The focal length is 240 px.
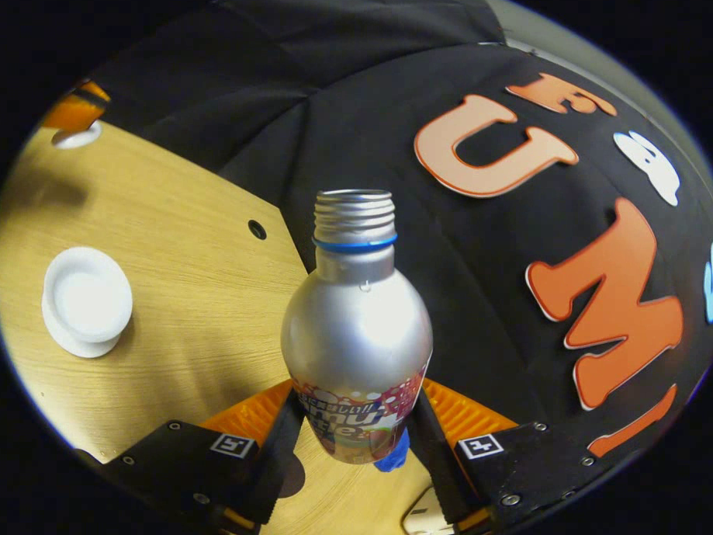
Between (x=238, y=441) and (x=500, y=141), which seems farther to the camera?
(x=500, y=141)

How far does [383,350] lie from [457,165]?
0.42 m

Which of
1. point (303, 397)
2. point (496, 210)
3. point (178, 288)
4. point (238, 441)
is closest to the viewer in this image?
point (238, 441)

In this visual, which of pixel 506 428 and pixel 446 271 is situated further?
pixel 446 271

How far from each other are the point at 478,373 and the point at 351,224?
1.365 ft

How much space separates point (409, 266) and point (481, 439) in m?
0.39

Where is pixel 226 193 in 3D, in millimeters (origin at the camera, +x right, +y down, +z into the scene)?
(-296, -199, 449)

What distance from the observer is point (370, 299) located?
0.08 metres

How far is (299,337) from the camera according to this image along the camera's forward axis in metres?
0.08

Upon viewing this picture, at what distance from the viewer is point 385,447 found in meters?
0.10

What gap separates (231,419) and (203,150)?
25.72 inches

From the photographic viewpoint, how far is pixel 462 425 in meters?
0.07

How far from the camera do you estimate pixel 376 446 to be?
0.10 meters

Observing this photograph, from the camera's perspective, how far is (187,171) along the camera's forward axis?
0.37 meters

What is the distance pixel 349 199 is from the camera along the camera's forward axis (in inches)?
2.94

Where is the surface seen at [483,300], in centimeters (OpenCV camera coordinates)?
(22.0, 5.9, 35.8)

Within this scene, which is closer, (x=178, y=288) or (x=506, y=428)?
(x=506, y=428)

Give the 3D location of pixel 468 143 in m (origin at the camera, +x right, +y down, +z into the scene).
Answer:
(0.211, -0.275, 0.339)

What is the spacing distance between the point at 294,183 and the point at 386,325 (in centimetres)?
52.1

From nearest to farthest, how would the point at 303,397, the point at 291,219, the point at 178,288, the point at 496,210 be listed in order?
the point at 303,397, the point at 178,288, the point at 496,210, the point at 291,219

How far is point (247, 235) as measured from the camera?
0.44 metres

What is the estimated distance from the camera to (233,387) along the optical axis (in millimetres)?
221

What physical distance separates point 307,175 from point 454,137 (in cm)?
33.1
